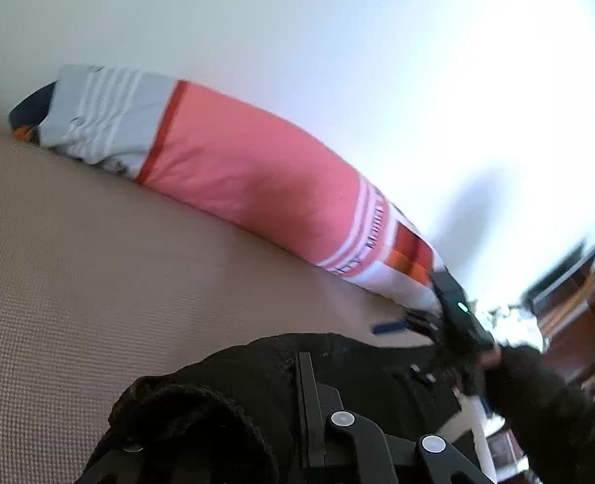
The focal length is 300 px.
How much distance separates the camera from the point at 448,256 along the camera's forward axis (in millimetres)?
766

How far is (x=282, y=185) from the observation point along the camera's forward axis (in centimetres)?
37.7

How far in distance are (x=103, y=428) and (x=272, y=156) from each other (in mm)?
333

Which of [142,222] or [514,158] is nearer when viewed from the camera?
[142,222]

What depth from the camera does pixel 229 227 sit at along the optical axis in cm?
39.5

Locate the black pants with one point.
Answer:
(231, 390)

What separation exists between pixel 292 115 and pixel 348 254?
0.226 m

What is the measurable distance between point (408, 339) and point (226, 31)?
645 millimetres

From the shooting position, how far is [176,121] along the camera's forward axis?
11.43 inches

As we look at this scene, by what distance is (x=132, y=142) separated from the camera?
0.905ft

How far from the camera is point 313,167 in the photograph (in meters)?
0.397

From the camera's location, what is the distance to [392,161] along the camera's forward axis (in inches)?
19.28

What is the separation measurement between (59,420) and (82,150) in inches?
10.79

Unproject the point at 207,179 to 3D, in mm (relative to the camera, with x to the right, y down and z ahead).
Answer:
(-104, -76, 334)

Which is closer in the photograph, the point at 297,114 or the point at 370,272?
the point at 297,114

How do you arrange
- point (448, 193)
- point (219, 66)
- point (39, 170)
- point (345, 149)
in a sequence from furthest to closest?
point (448, 193) → point (345, 149) → point (219, 66) → point (39, 170)

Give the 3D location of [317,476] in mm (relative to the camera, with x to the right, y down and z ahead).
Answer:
(6, 57, 56)

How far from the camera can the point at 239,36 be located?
298mm
